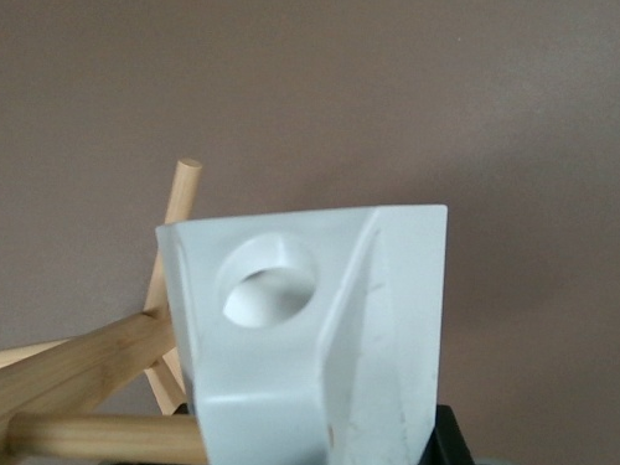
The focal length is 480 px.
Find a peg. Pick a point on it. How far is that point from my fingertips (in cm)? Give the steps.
Where the fingertips would meet: at (314, 442), depth ≈ 16.4 cm
Peg: at (99, 437), depth ≈ 10.6 cm
Ahead = object depth - fingertip depth = 10.6 - 16.4 = -5.8 cm
Right of the fingertips ≈ -4.4 cm
Down from the fingertips ≈ -2.3 cm
Total distance = sqrt(ahead^2 + right^2 + down^2) = sqrt((-5.8)^2 + (-4.4)^2 + (-2.3)^2) = 7.6 cm
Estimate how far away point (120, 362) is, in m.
0.17
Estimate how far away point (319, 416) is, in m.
0.10
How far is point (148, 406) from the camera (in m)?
0.37
